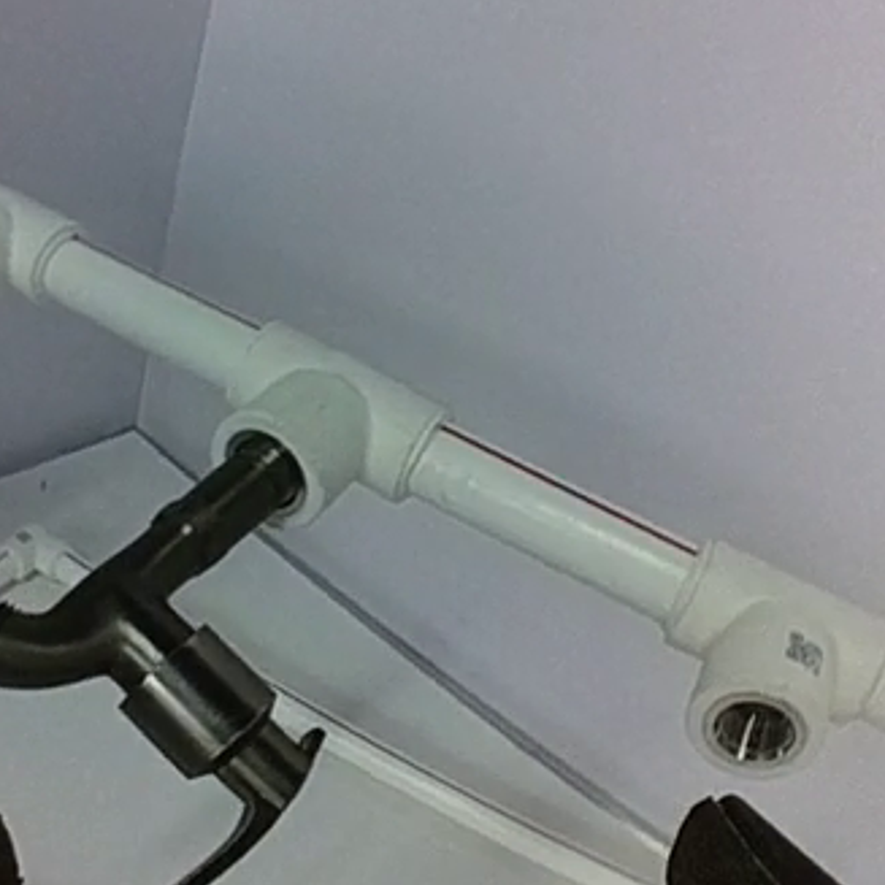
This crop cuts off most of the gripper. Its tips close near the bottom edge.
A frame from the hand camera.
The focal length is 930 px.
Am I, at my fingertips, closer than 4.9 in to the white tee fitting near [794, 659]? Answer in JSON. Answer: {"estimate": false}
